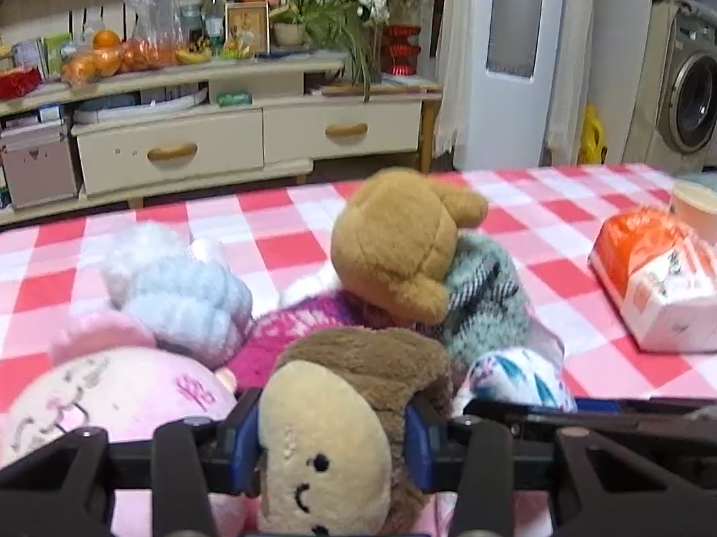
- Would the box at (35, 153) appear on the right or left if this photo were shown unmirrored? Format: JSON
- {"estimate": "left"}
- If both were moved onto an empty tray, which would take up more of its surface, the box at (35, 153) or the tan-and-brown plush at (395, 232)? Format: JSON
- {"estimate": "the box"}
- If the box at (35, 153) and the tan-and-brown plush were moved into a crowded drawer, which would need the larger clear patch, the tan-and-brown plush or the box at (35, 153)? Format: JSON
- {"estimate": "the box"}
